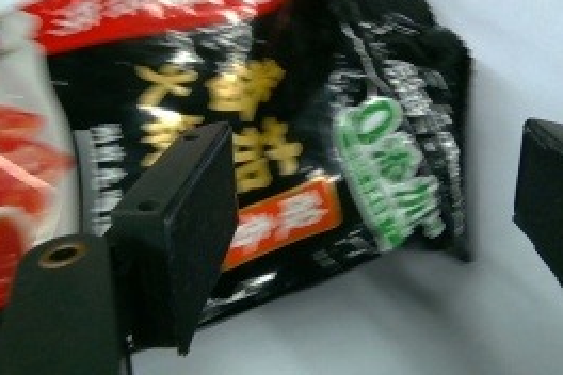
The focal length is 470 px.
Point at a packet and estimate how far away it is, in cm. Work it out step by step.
Pixel: (265, 30)
Endpoints: (13, 169), (468, 57)
Apparent size = √((468 - 13)² + (169 - 57)²) = 469 px
True size ≈ 13.6 cm
Distance from the camera = focal length · true size / apparent size = 470 · 13.6 / 469 = 13.6 cm
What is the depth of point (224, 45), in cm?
14.4
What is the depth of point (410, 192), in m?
0.114
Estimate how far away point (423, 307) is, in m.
0.124
